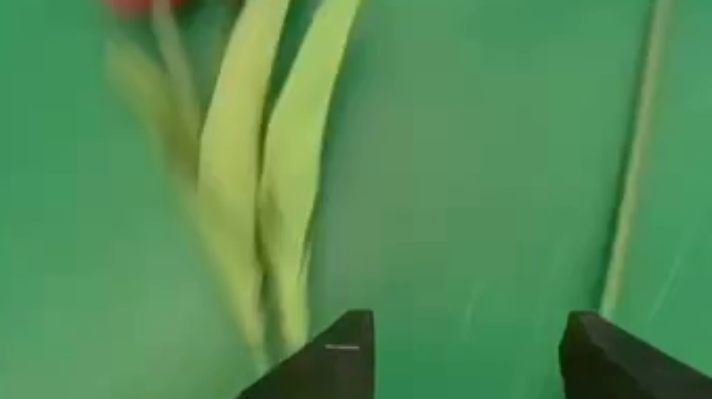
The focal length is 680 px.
Input: On a round trip from its current spot to the leaf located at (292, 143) and back, does the gripper's return leg head left in the camera view?
[A] no
[B] yes
Output: [A]
Input: Would shifting the gripper slightly rightward, as seen by the camera, bring it nearer to the leaf?
[A] yes
[B] no
Output: [B]
